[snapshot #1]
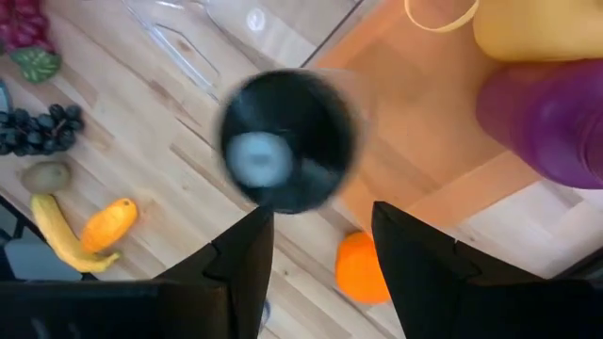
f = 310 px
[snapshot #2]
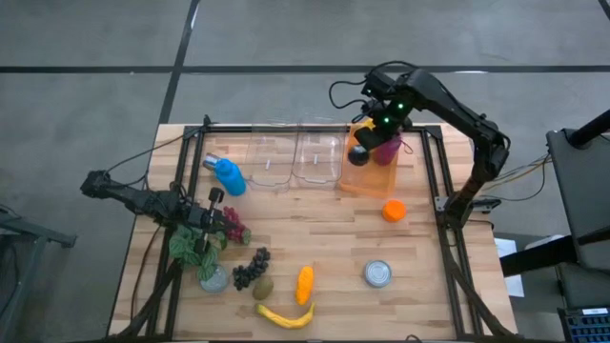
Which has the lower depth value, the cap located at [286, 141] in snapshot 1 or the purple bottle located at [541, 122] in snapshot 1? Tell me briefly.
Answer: The nearer one is the cap.
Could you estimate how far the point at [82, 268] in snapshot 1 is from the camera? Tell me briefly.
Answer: 49.7 cm from the camera.
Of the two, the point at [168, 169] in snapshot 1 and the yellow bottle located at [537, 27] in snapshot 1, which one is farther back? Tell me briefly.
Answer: Looks like the point at [168, 169] in snapshot 1.
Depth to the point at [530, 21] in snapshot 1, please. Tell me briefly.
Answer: I'd say 16.4 cm.
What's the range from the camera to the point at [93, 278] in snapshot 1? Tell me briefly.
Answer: Roughly 54.8 cm.
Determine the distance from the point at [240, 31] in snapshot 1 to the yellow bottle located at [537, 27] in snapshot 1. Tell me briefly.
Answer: roughly 27.2 cm
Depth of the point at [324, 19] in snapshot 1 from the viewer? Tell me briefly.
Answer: Depth: 31.0 cm.
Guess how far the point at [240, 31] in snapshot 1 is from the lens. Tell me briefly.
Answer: It's 33.9 cm away.
